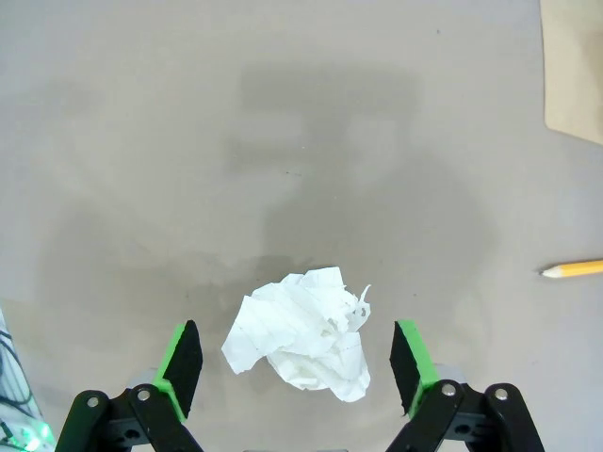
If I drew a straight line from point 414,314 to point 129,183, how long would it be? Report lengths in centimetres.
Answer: Approximately 15.9 centimetres.
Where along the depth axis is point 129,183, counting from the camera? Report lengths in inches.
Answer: Approximately 6.1 inches.
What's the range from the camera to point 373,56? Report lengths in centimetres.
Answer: Approximately 13.9 centimetres.
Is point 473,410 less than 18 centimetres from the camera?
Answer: Yes.
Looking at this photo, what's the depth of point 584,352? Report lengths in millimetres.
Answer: Approximately 177 millimetres.
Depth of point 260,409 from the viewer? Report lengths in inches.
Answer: Approximately 7.3 inches.
